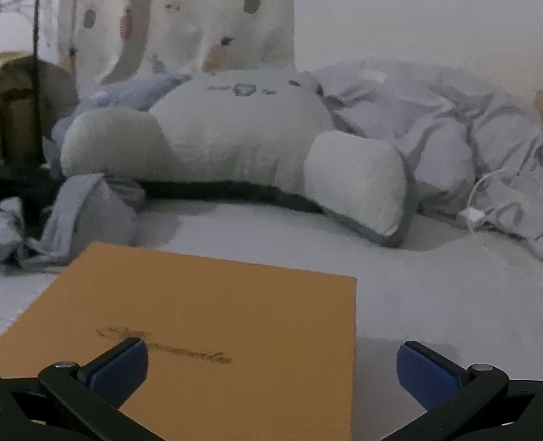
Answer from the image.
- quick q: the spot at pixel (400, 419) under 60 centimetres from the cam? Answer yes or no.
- yes
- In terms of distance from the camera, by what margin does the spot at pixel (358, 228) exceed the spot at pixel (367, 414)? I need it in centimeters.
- 39.2 centimetres
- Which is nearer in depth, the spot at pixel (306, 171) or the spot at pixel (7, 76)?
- the spot at pixel (306, 171)
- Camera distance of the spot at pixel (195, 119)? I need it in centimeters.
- 82.5 centimetres
